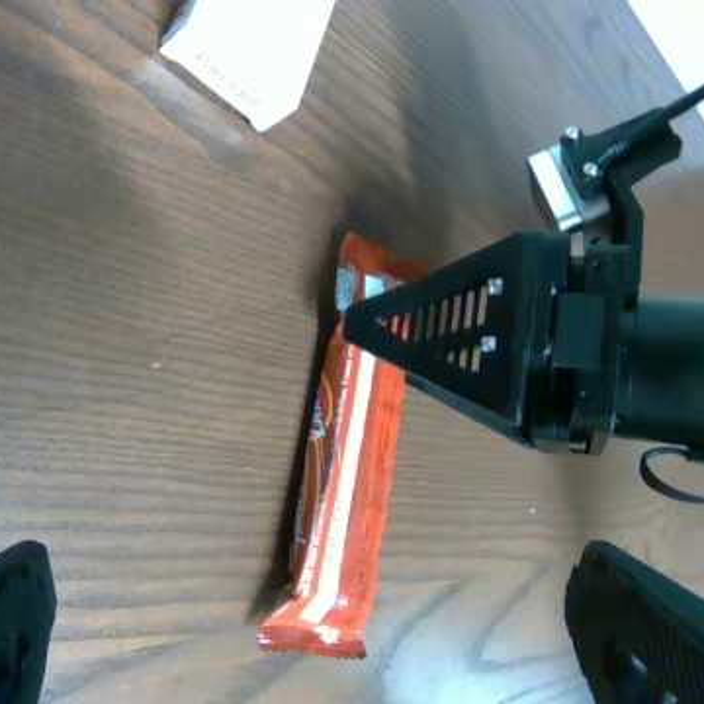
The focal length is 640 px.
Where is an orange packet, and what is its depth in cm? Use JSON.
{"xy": [313, 626], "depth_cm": 25.4}
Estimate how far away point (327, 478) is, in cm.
26.2
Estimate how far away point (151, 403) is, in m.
0.227
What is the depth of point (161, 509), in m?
0.228
